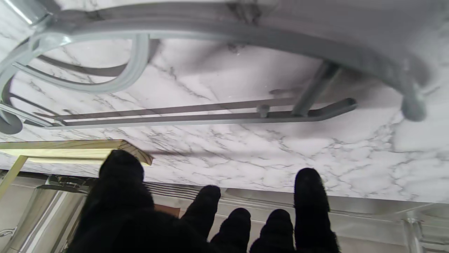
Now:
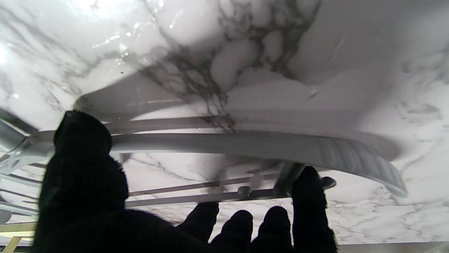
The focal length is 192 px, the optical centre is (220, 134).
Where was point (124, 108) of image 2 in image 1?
out of view
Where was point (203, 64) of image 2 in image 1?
out of view
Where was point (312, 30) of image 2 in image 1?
out of view
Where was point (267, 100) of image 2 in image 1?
out of view
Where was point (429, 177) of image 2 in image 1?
[435, 118]
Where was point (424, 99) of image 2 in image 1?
out of view
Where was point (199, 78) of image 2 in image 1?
out of view
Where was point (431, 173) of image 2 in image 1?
[438, 113]
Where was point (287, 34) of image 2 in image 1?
out of view
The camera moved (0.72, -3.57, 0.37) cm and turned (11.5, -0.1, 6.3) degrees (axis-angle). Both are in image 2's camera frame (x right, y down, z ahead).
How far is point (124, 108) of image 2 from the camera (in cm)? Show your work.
Match in image 1: out of view, so can't triangulate
Depth ~ 9.9 cm
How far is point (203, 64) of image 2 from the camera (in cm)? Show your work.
Match in image 1: out of view, so can't triangulate
Depth ~ 7.7 cm
